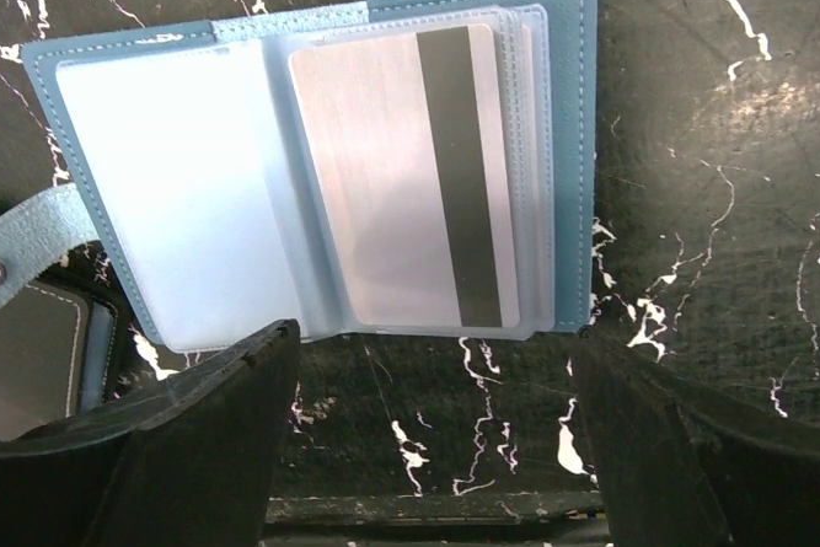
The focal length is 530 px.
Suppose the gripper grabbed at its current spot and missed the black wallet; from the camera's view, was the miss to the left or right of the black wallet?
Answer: right
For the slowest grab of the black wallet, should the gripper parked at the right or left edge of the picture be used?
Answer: right
